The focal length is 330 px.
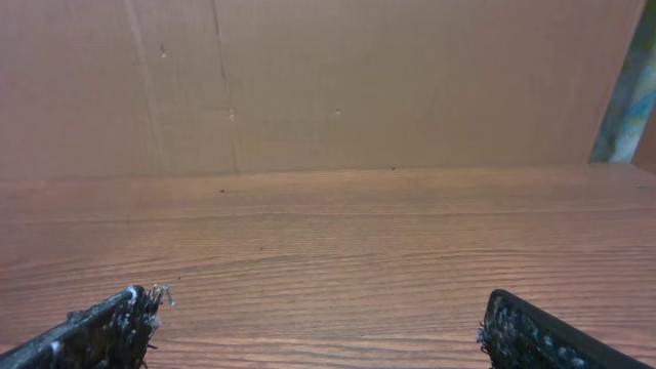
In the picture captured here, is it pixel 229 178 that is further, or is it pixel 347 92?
pixel 229 178

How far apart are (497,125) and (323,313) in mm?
476

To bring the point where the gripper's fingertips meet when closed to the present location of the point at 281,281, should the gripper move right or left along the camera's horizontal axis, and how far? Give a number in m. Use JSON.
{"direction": "left", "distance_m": 0.048}

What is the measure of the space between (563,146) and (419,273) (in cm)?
44.8

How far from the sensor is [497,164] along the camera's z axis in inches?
24.84

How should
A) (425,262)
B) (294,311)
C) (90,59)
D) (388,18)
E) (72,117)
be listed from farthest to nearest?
1. (72,117)
2. (90,59)
3. (388,18)
4. (425,262)
5. (294,311)

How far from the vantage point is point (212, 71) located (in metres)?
0.570

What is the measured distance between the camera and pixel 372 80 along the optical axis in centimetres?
57.0

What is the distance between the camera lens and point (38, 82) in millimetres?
583

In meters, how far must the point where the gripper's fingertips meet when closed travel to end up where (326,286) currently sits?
0.274

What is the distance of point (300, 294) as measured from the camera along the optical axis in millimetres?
348

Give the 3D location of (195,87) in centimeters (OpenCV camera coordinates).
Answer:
(-22.8, -16.7, 58.2)

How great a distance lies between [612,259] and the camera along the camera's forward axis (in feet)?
1.235

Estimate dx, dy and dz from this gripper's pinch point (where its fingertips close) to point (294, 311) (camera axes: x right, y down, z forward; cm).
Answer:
(-3.0, 9.2, 23.4)

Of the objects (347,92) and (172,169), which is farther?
(172,169)

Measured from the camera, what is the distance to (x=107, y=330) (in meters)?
0.071

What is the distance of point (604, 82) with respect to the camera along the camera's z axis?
0.561 meters

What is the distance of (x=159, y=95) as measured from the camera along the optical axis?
590mm

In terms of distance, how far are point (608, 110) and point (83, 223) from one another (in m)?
0.894

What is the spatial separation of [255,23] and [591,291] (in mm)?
571

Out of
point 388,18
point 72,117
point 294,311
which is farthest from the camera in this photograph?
point 72,117

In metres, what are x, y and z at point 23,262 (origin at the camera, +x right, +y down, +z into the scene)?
(-0.382, 0.101, 0.416)

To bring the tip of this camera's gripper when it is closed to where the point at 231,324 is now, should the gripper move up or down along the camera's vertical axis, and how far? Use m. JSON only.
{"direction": "down", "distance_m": 0.101}

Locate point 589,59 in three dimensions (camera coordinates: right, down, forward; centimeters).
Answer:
(44.0, -20.4, 54.6)

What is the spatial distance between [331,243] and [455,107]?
34.6cm

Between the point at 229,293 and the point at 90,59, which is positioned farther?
the point at 90,59

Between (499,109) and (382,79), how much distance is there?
216 millimetres
